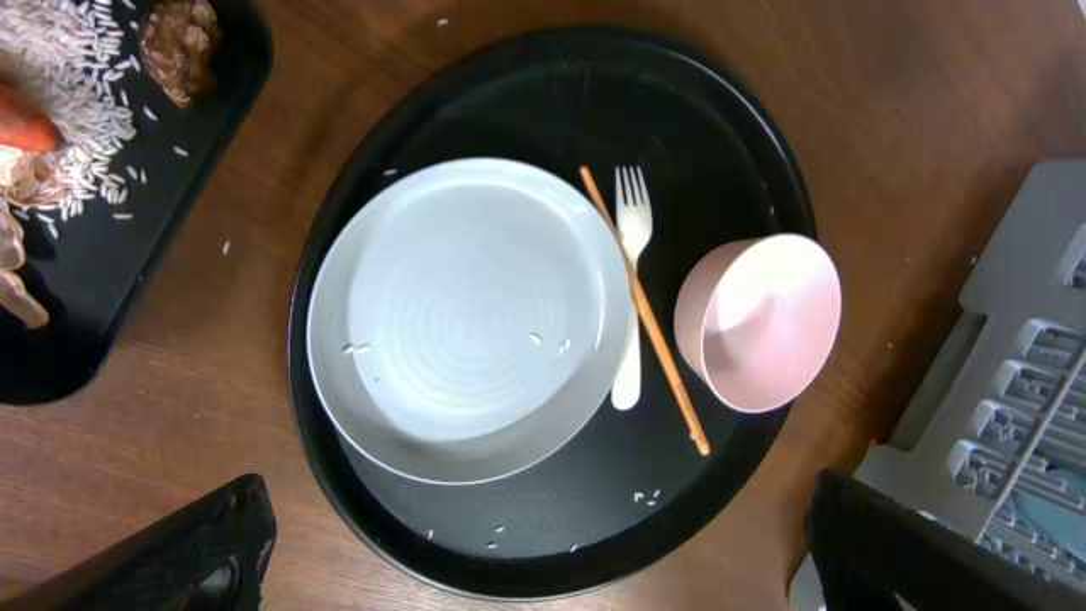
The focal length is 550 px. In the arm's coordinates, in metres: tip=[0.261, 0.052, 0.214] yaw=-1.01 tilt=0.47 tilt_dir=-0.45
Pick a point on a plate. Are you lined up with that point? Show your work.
Plate: at (472, 306)
Going straight down, the gripper lands at: (380, 285)
Gap right in the picture ≈ 0.052 m
Gap up in the picture ≈ -0.016 m
Picture right, in the arm's axes = (cos(yaw), sin(yaw)) = (cos(-1.01), sin(-1.01)) = (0.532, -0.847)
Picture up, in the arm's axes = (-sin(yaw), cos(yaw)) = (0.847, 0.532)
Move = gap right × picture right + gap up × picture up = 0.052 × (0.532, -0.847) + (-0.016) × (0.847, 0.532) = (0.014, -0.053) m
Target = tip + move = (0.261, 0.052) + (0.014, -0.053) = (0.275, -0.001) m
Length of the move = √(0.014² + (-0.053)²) = 0.055 m
Lined up (within 0.02 m)? 0.055 ≥ 0.02, so no
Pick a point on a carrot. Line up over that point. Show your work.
Carrot: at (27, 129)
Going straight down, the gripper lands at: (380, 285)
Gap right in the picture ≈ -0.134 m
Gap up in the picture ≈ 0.075 m
Picture right, in the arm's axes = (cos(yaw), sin(yaw)) = (cos(-1.01), sin(-1.01)) = (0.532, -0.847)
Picture up, in the arm's axes = (-sin(yaw), cos(yaw)) = (0.847, 0.532)
Move = gap right × picture right + gap up × picture up = -0.134 × (0.532, -0.847) + 0.075 × (0.847, 0.532) = (-0.008, 0.153) m
Target = tip + move = (0.261, 0.052) + (-0.008, 0.153) = (0.253, 0.205) m
Length of the move = √((-0.008)² + 0.153²) = 0.153 m
Lined up before moving (within 0.02 m)? 0.153 ≥ 0.02, so no
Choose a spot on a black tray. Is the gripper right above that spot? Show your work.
Black tray: at (594, 95)
Going straight down, the gripper lands at: (380, 285)
Gap right in the picture ≈ 0.128 m
Gap up in the picture ≈ 0.105 m
Picture right, in the arm's axes = (cos(yaw), sin(yaw)) = (cos(-1.01), sin(-1.01)) = (0.532, -0.847)
Picture up, in the arm's axes = (-sin(yaw), cos(yaw)) = (0.847, 0.532)
Move = gap right × picture right + gap up × picture up = 0.128 × (0.532, -0.847) + 0.105 × (0.847, 0.532) = (0.157, -0.053) m
Target = tip + move = (0.261, 0.052) + (0.157, -0.053) = (0.418, -0.001) m
Length of the move = √(0.157² + (-0.053)²) = 0.166 m
Lined up (within 0.02 m)? 0.166 ≥ 0.02, so no
